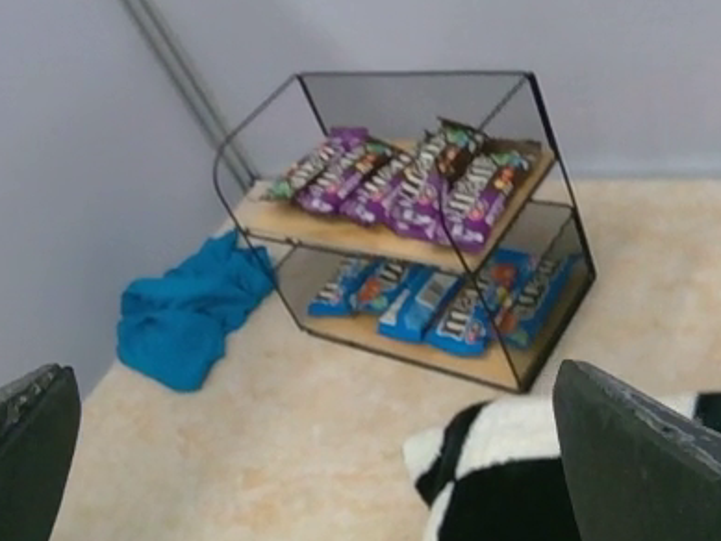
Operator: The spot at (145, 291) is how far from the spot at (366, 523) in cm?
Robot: Best guess: 44 centimeters.
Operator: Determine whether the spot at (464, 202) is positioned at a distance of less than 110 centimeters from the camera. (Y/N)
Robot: Y
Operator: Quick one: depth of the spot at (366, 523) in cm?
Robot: Estimated at 72 centimeters.
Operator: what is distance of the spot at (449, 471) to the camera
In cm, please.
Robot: 56 centimeters or so.
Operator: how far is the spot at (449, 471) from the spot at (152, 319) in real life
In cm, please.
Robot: Just about 55 centimeters.
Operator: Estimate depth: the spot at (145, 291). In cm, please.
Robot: Somewhere near 100 centimeters.
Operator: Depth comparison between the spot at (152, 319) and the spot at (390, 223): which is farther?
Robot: The spot at (152, 319) is more distant.
